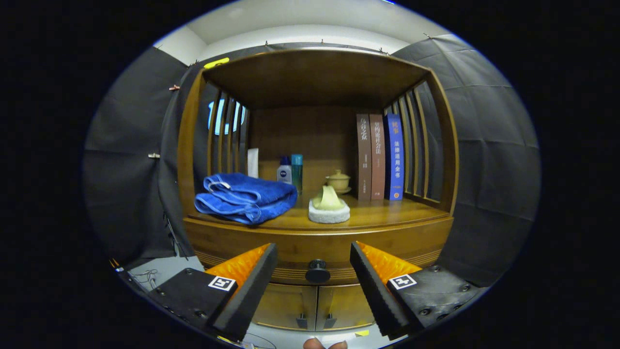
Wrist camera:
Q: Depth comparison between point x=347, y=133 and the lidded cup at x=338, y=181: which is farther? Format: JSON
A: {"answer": "point x=347, y=133"}
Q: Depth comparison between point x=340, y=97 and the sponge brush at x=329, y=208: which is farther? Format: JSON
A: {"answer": "point x=340, y=97"}
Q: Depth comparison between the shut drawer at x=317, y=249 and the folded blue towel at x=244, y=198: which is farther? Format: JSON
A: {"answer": "folded blue towel"}
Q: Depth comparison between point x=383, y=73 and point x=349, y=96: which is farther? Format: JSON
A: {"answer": "point x=349, y=96"}
